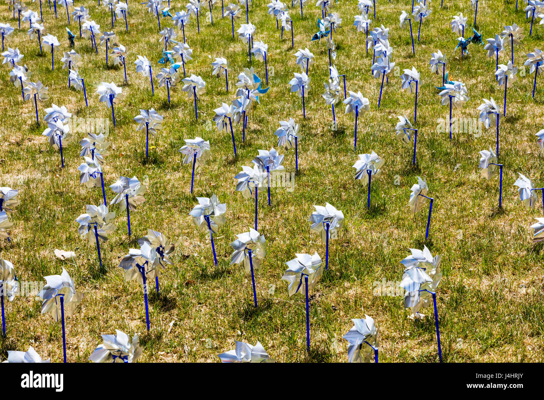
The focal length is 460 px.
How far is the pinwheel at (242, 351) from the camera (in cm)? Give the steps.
Edge pixels: (217, 355), (269, 355)
Real size ≈ 27.0 cm
Size in the image = 269 − 217 = 52 px
Depth = focal length × real size ÷ size in the image = 460 × 27.0 ÷ 52 = 238.8 cm
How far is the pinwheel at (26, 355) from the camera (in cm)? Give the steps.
Edge pixels: (3, 361), (50, 361)
Real size ≈ 24.3 cm
Size in the image = 50 − 3 = 47 px
Depth = focal length × real size ÷ size in the image = 460 × 24.3 ÷ 47 = 237.8 cm
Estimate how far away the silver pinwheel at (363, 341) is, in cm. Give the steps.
Edge pixels: (366, 314), (365, 362)
Real size ≈ 27.6 cm
Size in the image = √((366 − 365)² + (362 − 314)²) = 48 px
Depth = focal length × real size ÷ size in the image = 460 × 27.6 ÷ 48 = 264.5 cm
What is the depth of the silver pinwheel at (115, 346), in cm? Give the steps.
Edge pixels: (93, 351), (142, 351)
Real size ≈ 28.0 cm
Size in the image = 142 − 93 = 49 px
Depth = focal length × real size ÷ size in the image = 460 × 28.0 ÷ 49 = 262.9 cm
